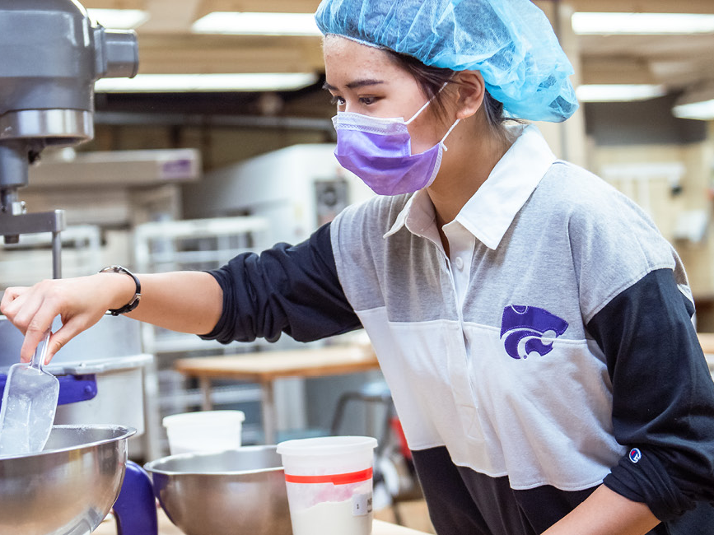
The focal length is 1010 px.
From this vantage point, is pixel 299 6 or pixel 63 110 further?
pixel 299 6

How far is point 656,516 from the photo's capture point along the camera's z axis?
1.11m

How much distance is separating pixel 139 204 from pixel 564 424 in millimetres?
5888

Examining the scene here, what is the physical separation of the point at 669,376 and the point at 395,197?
1.63 ft

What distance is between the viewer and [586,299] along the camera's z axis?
1.14 metres

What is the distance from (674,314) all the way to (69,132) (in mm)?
734

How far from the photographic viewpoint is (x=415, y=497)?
5.41 meters

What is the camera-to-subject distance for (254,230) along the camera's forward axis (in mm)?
6785

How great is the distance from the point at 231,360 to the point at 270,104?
15.9 ft

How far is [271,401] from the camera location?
4367mm

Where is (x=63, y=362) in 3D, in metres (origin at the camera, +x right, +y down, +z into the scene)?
(-0.36, 0.12, 1.22)

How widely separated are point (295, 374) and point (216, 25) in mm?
2675

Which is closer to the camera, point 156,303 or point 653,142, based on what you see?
point 156,303

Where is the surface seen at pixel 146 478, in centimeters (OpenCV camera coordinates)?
(-27, 27, 127)

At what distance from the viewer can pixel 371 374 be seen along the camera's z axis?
6008 millimetres

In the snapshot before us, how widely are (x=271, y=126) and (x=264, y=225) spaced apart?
313 centimetres

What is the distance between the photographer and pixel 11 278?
19.2 ft

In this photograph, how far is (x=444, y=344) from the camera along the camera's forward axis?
127 centimetres

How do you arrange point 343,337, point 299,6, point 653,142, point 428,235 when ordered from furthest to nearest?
point 653,142 → point 343,337 → point 299,6 → point 428,235

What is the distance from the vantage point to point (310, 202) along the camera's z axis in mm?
6883

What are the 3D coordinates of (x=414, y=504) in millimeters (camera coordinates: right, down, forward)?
(296, 1230, 5318)

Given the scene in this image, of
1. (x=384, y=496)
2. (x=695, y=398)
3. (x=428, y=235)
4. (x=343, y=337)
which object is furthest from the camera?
(x=343, y=337)

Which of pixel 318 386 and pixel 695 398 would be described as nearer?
pixel 695 398
